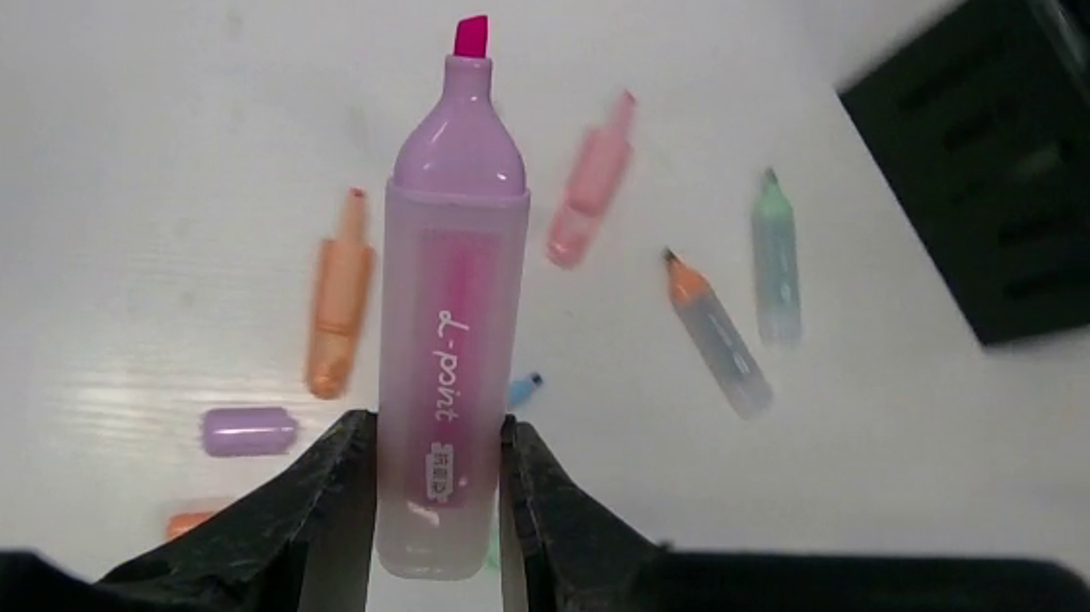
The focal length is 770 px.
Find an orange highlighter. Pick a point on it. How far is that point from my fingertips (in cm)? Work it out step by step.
Where the fingertips would meet: at (437, 434), depth ~ 14.9 cm
Orange highlighter: at (340, 313), depth ~ 39.6 cm
Forward = object depth - fingertip depth = 39.6 - 14.9 = 24.7 cm
Right of the fingertips ~ -6.0 cm
Down from the fingertips ~ -3.5 cm
Distance = sqrt(forward**2 + right**2 + down**2) = sqrt(24.7**2 + (-6.0)**2 + (-3.5)**2) = 25.7 cm
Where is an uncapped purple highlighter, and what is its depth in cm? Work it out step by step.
Position in the image: (453, 304)
Edge pixels: (382, 294), (518, 300)
Size in the image = sqrt((518 - 382)**2 + (300 - 294)**2) = 136 px
Actual size ~ 2.4 cm
Distance from the camera = focal length * actual size / size in the image = 770 * 2.4 / 136 = 13.6 cm
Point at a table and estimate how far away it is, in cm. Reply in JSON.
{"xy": [80, 109], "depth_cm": 40.3}
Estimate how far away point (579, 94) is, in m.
0.452
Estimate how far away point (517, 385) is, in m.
0.415
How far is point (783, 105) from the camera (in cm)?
47.4
